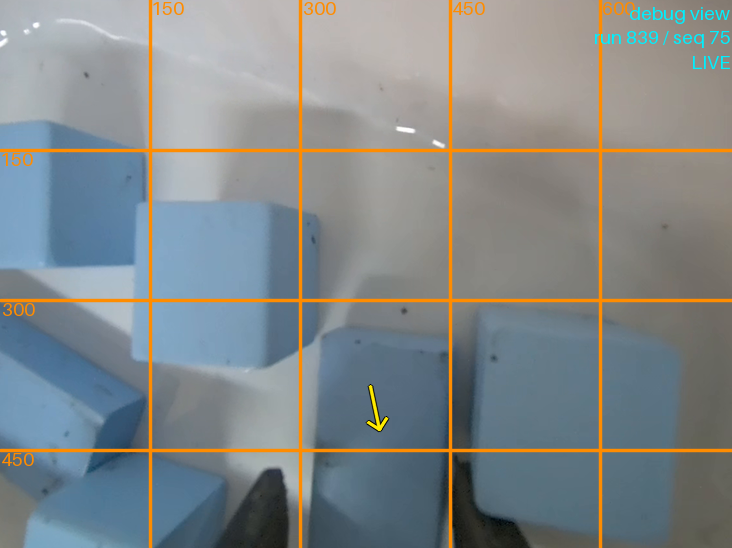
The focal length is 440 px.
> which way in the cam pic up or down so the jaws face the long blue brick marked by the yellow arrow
up
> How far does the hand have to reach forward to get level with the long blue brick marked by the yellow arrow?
5 mm
